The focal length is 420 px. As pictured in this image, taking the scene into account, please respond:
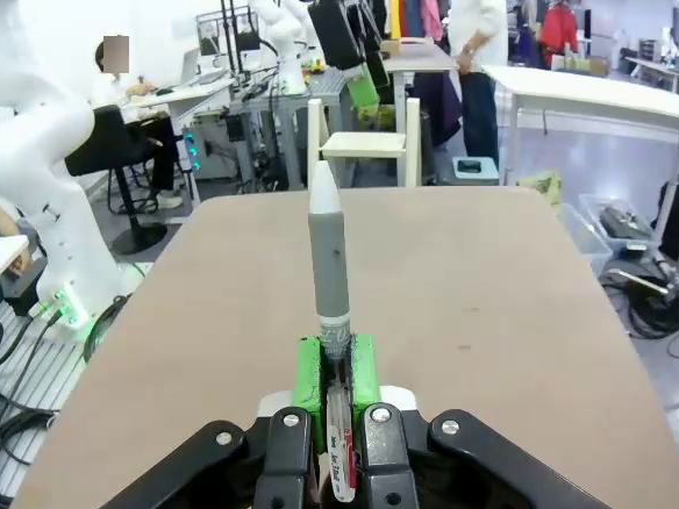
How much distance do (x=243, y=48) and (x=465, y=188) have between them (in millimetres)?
2290

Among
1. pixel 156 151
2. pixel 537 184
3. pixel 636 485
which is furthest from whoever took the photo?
pixel 156 151

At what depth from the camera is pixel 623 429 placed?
280 mm

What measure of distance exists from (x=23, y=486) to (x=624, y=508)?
50.7 centimetres

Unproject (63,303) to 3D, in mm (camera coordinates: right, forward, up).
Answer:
(-483, 624, -83)

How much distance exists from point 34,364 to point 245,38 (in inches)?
95.29

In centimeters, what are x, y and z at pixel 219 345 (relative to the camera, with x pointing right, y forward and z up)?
(-12.4, 41.5, -9.3)

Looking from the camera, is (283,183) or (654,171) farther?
(654,171)

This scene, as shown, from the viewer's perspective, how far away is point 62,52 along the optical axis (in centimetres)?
249.8

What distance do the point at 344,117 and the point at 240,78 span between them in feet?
2.238

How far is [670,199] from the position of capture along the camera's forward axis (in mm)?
1693

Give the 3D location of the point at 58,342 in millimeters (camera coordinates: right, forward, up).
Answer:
(-501, 625, -153)

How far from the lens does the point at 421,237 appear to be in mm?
559

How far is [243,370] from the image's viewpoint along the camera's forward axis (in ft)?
1.262

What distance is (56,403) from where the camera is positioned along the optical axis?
508mm

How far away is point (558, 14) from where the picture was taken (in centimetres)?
447.8

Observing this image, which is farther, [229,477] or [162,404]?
[162,404]

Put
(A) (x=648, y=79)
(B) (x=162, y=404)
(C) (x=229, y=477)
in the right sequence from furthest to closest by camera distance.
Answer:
(A) (x=648, y=79)
(B) (x=162, y=404)
(C) (x=229, y=477)

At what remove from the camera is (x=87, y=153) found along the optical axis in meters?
1.966

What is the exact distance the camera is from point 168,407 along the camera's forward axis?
1.144 feet

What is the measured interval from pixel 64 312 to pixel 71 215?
0.182 m

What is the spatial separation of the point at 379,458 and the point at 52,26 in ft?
11.906

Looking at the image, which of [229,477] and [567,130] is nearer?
[229,477]
